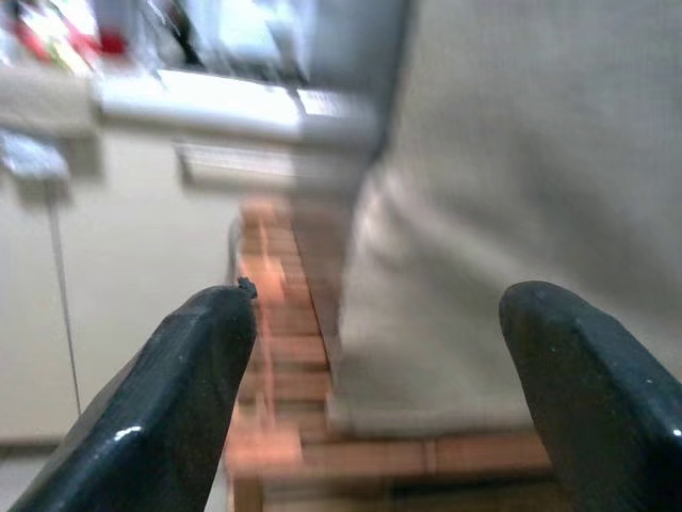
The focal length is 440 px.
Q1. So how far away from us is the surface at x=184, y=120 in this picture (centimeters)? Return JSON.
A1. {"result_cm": 63.8}

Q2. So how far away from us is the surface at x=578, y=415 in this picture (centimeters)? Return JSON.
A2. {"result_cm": 7.3}

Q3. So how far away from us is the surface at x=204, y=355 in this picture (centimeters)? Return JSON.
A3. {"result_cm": 7.2}

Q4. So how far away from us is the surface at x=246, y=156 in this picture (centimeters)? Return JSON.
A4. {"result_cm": 67.4}

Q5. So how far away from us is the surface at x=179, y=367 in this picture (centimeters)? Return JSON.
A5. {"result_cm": 6.5}

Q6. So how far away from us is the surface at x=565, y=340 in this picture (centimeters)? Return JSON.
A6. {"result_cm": 7.5}

